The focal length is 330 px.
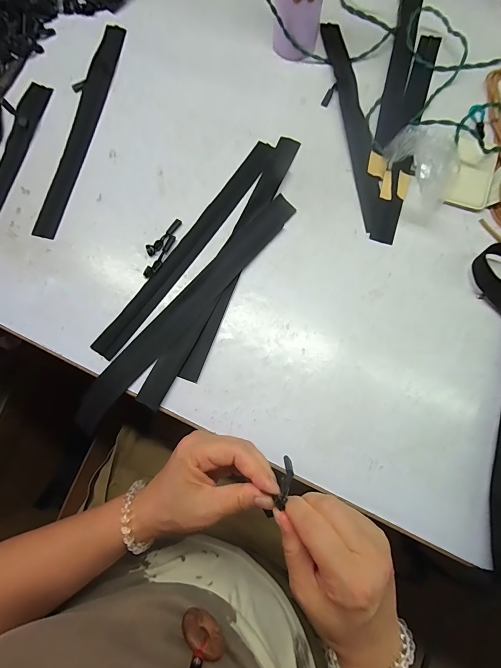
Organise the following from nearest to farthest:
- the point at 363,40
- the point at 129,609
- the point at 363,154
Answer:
the point at 129,609 → the point at 363,154 → the point at 363,40

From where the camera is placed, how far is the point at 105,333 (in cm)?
39.4

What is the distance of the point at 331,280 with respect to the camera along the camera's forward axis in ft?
1.37

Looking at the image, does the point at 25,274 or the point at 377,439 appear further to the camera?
the point at 25,274

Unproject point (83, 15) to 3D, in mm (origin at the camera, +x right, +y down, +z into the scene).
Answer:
(-256, -487, 540)

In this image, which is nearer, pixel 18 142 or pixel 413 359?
pixel 413 359

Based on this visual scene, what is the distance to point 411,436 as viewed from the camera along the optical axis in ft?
1.19

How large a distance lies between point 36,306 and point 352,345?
38.6 cm

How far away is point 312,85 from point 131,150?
0.28 m

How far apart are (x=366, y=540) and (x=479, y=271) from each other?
346mm

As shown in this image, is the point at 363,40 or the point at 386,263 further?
the point at 363,40

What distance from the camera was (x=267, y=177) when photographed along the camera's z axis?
0.45m

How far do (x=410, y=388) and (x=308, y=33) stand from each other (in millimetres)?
500

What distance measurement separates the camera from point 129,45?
52.1cm

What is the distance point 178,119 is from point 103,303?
280 mm

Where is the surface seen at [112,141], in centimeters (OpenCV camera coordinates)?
(-19.0, -26.3, 47.3)

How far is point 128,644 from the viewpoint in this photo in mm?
197

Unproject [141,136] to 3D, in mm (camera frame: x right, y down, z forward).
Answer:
(-149, -269, 473)

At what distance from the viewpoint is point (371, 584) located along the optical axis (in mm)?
191

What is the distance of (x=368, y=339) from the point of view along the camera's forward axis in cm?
39.2

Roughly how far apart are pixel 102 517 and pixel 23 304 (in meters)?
0.27

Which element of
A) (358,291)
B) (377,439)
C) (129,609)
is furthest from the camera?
(358,291)

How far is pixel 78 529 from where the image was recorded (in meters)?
0.28
